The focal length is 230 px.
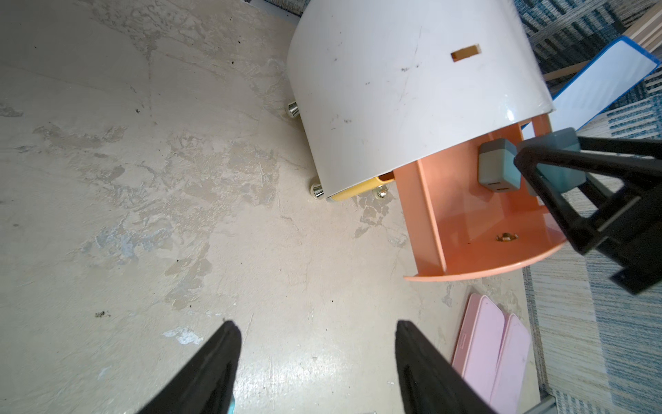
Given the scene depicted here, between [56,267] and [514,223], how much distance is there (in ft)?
1.553

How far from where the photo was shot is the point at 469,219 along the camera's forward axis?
0.244m

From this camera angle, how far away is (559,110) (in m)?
0.446

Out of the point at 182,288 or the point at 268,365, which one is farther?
the point at 268,365

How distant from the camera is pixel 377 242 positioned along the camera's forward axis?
1.323 ft

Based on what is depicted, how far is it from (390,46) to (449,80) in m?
0.051

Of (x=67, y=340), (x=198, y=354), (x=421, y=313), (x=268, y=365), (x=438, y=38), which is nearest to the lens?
(x=198, y=354)

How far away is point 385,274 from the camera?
40.2cm

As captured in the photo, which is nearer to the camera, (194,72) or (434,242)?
(434,242)

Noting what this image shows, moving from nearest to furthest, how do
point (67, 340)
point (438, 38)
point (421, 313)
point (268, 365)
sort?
point (438, 38)
point (67, 340)
point (268, 365)
point (421, 313)

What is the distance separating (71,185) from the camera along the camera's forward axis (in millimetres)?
237

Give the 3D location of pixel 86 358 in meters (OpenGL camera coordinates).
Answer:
(-0.226, -0.143, -0.223)

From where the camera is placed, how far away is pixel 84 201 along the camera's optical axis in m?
0.240

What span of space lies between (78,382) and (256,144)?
29.7 centimetres

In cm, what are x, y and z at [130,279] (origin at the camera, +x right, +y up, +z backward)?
(-20.3, -7.8, -24.7)

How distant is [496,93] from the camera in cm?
16.5

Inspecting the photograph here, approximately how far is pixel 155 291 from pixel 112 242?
66 millimetres

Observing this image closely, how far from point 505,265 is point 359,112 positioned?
6.13 inches

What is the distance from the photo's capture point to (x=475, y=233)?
24.5 centimetres

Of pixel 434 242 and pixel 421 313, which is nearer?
pixel 434 242

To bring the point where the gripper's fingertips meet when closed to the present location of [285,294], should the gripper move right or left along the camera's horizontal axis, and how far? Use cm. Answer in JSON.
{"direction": "left", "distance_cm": 4.8}

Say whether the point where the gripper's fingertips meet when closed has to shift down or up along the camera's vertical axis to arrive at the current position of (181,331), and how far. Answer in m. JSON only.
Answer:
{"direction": "down", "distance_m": 0.087}

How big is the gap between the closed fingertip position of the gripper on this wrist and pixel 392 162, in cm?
13.5

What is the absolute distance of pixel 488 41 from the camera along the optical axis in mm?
170

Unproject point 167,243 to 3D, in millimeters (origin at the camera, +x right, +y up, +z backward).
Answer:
(-175, -46, -267)

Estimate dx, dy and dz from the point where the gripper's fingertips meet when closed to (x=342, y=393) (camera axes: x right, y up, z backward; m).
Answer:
(0.033, -0.211, -0.239)

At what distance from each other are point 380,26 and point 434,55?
0.046 meters
